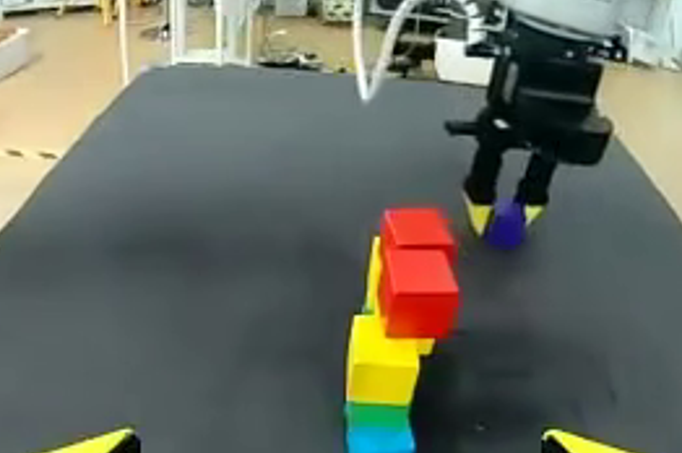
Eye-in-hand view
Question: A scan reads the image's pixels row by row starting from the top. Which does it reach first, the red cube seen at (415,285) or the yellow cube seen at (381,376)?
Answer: the red cube

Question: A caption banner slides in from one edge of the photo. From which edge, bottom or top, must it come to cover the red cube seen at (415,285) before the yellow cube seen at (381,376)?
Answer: top

